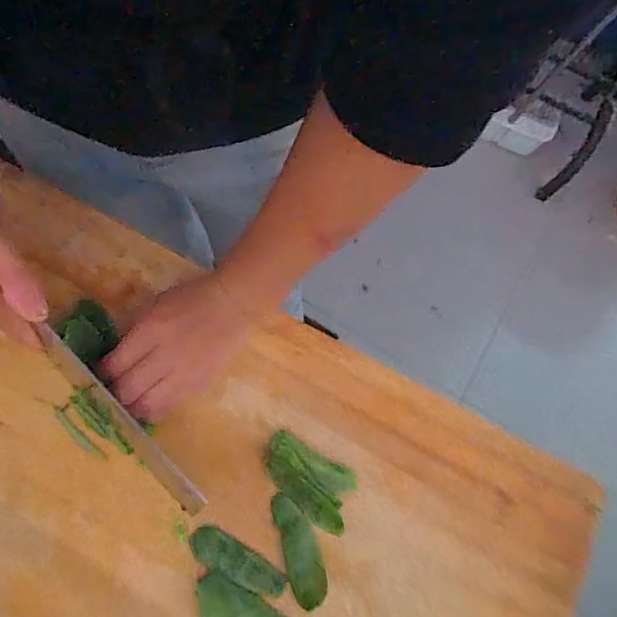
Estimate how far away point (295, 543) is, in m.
0.34
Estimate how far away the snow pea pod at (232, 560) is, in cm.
33.9
